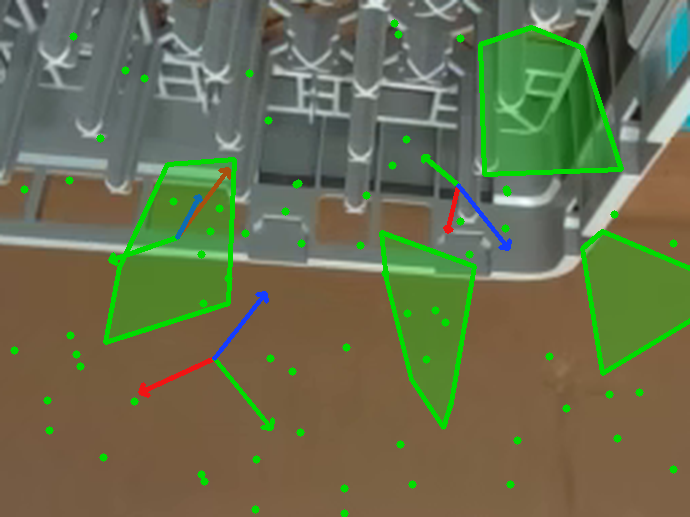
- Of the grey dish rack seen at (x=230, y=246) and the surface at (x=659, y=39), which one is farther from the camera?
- the grey dish rack seen at (x=230, y=246)
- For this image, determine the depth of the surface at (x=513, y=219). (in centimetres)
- 44.7 centimetres
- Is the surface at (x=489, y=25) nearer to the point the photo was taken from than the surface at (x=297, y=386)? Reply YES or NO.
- YES
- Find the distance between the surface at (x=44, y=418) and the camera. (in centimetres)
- 57.7 centimetres
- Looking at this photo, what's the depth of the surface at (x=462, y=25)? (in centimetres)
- 39.5 centimetres
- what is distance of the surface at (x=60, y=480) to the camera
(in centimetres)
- 56.5 centimetres
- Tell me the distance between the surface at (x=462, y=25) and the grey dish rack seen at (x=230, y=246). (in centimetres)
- 15.2 centimetres
